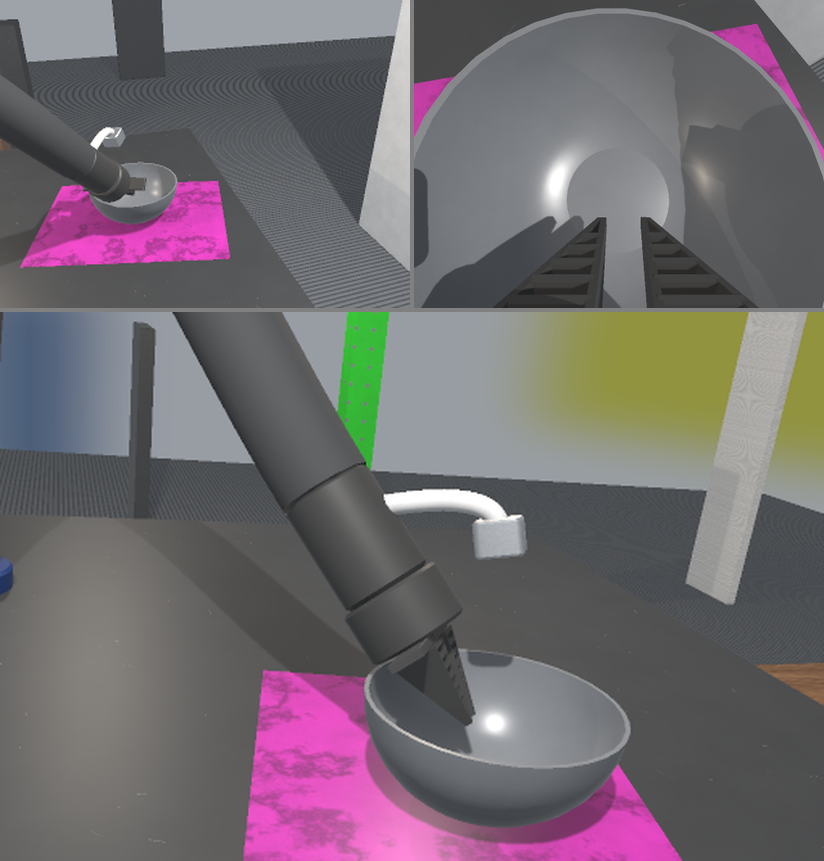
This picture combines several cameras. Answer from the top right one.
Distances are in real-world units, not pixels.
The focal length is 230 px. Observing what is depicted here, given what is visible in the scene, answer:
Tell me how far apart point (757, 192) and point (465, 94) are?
151mm

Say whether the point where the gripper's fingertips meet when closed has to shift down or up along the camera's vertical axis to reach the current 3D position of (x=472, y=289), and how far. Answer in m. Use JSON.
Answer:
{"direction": "down", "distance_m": 0.024}

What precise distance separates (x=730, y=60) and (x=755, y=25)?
138mm

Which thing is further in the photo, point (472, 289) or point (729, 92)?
point (729, 92)

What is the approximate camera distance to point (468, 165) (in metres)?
0.104

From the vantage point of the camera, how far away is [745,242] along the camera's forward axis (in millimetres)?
123

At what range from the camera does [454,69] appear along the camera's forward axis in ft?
0.526

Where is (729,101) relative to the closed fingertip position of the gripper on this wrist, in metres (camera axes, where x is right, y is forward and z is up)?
(0.060, 0.028, 0.060)

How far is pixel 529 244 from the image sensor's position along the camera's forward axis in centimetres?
12.3

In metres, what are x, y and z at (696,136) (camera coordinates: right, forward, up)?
(0.050, 0.149, 0.011)

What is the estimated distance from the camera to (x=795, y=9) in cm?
89.1

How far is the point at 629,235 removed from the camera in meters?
0.143

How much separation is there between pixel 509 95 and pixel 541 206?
65 millimetres

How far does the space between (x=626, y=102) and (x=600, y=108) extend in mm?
17

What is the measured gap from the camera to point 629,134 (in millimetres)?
158

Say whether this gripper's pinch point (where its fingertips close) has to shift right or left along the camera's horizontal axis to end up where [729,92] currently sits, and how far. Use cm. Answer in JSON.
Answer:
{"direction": "right", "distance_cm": 6.0}

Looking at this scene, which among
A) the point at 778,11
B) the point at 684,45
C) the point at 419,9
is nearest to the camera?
the point at 684,45

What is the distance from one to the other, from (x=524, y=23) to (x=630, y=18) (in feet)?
0.360

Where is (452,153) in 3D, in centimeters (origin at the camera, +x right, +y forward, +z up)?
(-7.0, 9.6, 0.0)

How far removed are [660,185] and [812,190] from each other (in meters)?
0.078

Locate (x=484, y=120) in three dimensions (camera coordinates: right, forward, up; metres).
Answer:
(-0.063, 0.107, 0.016)

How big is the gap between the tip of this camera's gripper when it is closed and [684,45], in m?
0.095

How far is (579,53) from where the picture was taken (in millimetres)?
122

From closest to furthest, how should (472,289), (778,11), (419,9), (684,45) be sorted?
1. (472,289)
2. (684,45)
3. (419,9)
4. (778,11)

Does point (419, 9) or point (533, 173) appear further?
point (419, 9)

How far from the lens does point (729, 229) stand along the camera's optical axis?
5.20 inches

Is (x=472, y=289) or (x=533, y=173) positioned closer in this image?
(x=472, y=289)
